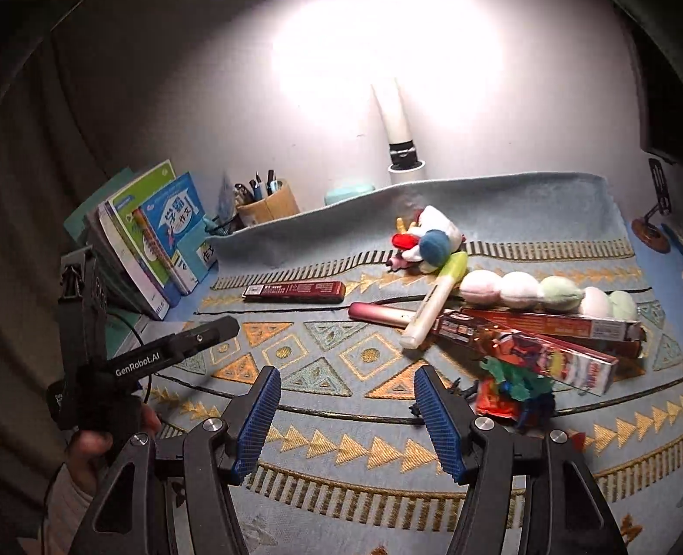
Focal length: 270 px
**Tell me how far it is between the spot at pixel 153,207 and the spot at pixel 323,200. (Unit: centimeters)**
31.3 cm.

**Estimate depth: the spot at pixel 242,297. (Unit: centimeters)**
40.7 cm.

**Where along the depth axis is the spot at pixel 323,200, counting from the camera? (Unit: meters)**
0.434 m.

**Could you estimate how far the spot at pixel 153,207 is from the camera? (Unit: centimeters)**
38.5 cm.

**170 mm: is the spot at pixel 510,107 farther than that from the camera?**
Yes.

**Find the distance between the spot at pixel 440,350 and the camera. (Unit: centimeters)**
22.9 cm.

